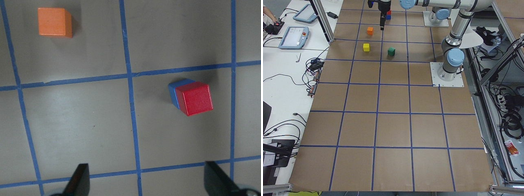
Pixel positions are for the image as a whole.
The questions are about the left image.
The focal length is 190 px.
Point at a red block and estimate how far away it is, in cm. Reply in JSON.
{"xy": [196, 98], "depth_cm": 34.0}
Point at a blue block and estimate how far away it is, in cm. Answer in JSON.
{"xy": [174, 86], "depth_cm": 39.1}
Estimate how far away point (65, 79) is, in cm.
41.9
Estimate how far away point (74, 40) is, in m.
0.403
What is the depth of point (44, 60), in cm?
40.9
